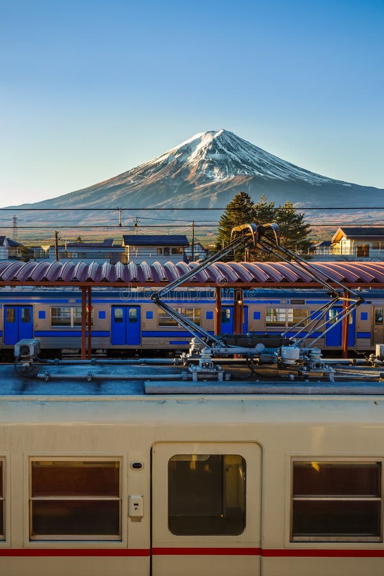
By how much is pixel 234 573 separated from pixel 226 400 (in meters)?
1.44

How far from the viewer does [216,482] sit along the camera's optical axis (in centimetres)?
439

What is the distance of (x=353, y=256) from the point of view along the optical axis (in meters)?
69.2

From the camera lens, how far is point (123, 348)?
65.0 feet

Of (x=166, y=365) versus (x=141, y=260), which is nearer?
(x=166, y=365)

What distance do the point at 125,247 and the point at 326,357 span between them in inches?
1863

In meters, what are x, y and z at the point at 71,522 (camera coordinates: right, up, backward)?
(-1.03, -2.00, -4.36)

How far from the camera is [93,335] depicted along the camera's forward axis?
19.7 metres

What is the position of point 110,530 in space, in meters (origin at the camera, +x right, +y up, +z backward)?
(-0.70, -2.07, -4.37)

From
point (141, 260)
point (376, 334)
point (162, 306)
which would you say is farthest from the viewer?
point (141, 260)

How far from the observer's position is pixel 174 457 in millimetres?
4398

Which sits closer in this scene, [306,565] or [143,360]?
[306,565]

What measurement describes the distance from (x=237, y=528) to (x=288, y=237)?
63.8 meters

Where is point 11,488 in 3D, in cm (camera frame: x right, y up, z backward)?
(-151, -168, -429)

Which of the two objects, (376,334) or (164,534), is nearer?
(164,534)

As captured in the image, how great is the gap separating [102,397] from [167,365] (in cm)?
146

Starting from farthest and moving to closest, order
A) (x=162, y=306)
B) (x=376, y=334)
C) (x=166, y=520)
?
(x=376, y=334)
(x=162, y=306)
(x=166, y=520)

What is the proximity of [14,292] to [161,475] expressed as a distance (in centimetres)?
1663

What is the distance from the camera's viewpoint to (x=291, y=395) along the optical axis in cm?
463

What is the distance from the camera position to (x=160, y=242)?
201ft

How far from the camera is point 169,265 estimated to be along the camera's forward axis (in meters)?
16.2

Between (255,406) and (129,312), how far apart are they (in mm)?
15482

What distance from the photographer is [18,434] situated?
438 centimetres
